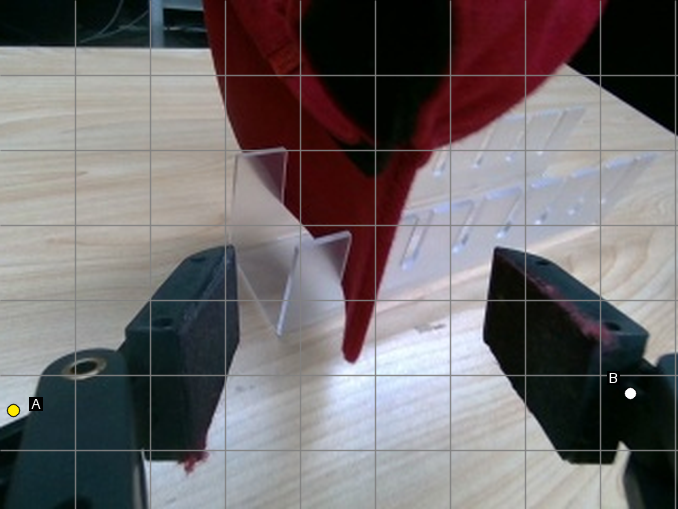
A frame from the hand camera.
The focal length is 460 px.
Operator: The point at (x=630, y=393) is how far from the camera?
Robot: 2.9 inches
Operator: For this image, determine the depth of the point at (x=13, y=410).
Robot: 7.8 inches
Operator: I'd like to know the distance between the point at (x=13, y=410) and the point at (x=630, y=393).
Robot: 9.1 inches
